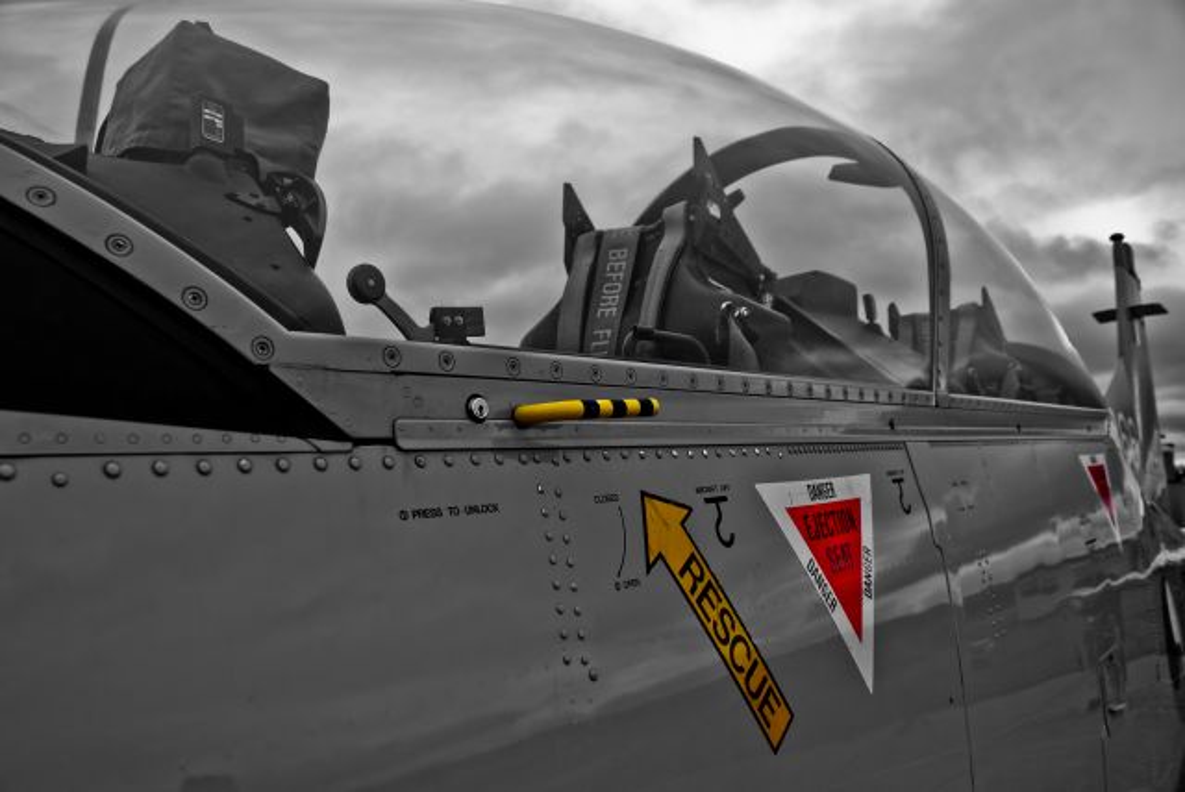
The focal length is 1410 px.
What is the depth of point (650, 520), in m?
1.323
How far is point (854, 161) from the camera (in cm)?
199.2
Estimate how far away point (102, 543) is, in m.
0.999
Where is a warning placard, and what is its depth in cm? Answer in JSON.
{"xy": [834, 552], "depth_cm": 152.1}
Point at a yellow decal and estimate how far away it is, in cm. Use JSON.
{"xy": [715, 615], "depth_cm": 134.3}
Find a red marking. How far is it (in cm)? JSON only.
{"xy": [835, 550], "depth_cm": 152.5}
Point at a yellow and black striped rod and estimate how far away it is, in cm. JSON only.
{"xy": [586, 409], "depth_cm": 125.7}
